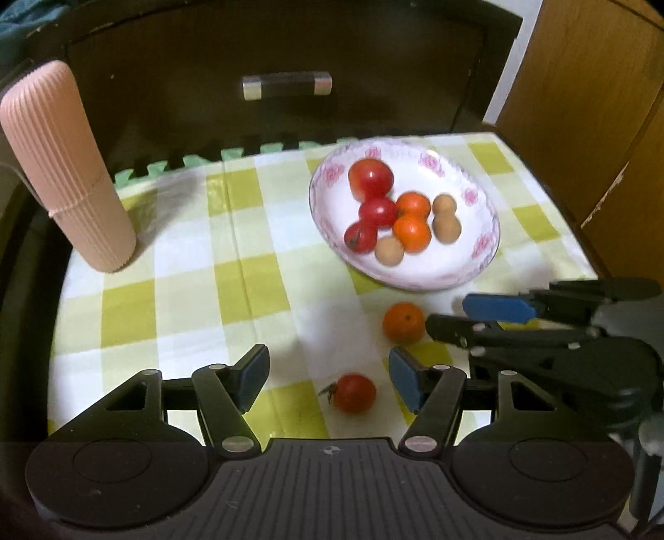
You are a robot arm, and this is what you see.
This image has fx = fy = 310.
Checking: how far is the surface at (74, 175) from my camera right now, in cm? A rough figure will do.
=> about 14 cm
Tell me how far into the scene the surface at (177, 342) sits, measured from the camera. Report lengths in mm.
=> about 216 mm
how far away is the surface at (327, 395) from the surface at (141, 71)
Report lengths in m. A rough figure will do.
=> about 0.34 m
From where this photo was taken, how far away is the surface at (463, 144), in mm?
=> about 368 mm
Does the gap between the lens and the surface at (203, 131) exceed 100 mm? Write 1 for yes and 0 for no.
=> 1
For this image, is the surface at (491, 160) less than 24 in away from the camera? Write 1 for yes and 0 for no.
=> 1
